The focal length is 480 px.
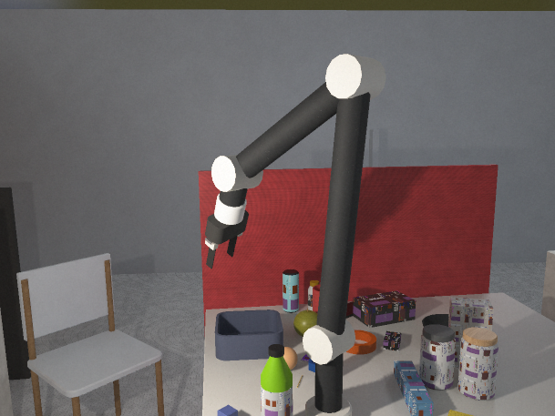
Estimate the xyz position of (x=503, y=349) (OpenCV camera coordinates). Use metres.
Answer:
(0.611, 0.382, 1.297)

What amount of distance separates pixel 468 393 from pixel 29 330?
70.29 inches

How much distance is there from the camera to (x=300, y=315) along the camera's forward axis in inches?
53.69

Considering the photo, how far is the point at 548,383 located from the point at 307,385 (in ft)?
1.84

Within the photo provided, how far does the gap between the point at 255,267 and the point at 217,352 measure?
0.49 m

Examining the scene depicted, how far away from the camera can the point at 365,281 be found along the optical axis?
176.8 cm

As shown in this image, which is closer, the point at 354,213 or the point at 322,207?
the point at 354,213

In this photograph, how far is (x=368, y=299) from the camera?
1501 mm

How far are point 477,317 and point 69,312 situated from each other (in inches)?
69.82

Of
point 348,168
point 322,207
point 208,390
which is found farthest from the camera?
point 322,207

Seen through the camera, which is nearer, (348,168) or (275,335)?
(348,168)

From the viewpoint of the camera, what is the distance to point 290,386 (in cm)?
90.2

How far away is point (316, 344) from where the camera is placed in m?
0.93

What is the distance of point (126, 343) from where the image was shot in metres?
2.21

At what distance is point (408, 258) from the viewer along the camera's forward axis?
1.78 meters

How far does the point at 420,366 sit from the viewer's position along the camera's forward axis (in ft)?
3.67

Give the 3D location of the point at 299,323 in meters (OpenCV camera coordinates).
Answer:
(0.062, 0.327, 1.351)
